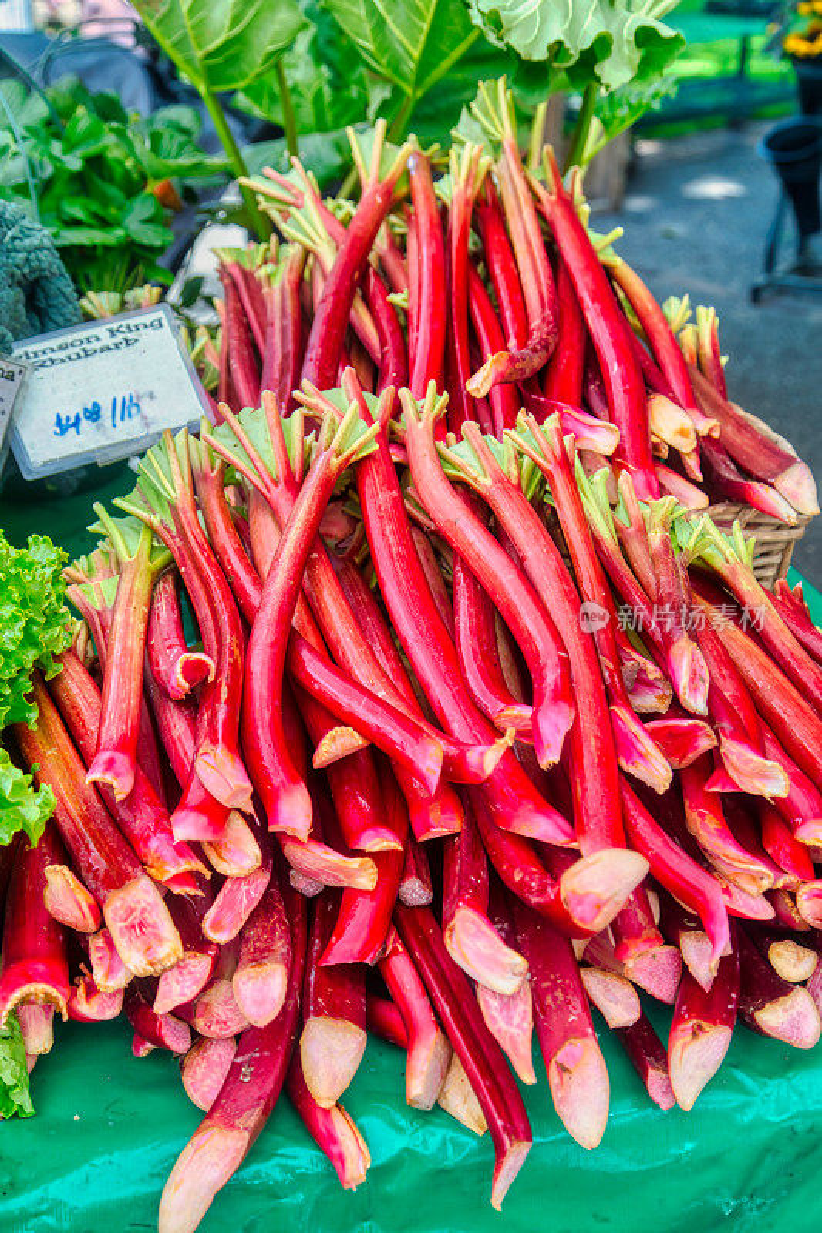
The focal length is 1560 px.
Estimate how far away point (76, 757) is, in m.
0.980
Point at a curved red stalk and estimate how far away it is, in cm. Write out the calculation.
Position in the image: (438, 643)
Opposite edges: (358, 467), (525, 831)
Apparent size = √((525 − 358)² + (831 − 467)²) = 400 px
Real size ≈ 25.6 cm
Distance from the camera = focal length × real size ÷ apparent size = 1560 × 25.6 ÷ 400 = 99.8 cm
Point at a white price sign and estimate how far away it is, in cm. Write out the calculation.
Position in the image: (102, 392)
Opposite edges: (11, 438), (184, 350)
Apparent size = √((184 − 11)² + (438 − 350)²) = 194 px
Real size ≈ 15.5 cm
Distance from the camera = focal length × real size ÷ apparent size = 1560 × 15.5 ÷ 194 = 124.6 cm
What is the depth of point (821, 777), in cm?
98.3
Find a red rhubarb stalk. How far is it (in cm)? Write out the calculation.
Position in the image: (471, 1044)
Opposite edges: (412, 908), (520, 1167)
Apparent size = √((520 − 412)² + (1167 − 908)²) = 281 px
Real size ≈ 16.4 cm
Distance from the camera = focal length × real size ÷ apparent size = 1560 × 16.4 ÷ 281 = 91.0 cm
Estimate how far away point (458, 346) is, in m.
1.190
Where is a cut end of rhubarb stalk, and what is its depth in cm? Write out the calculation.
Position in the image: (580, 1090)
Opposite edges: (572, 1038), (589, 1150)
Apparent size = √((589 − 572)² + (1150 − 1038)²) = 113 px
Real size ≈ 6.4 cm
Distance from the camera = focal length × real size ÷ apparent size = 1560 × 6.4 ÷ 113 = 88.4 cm
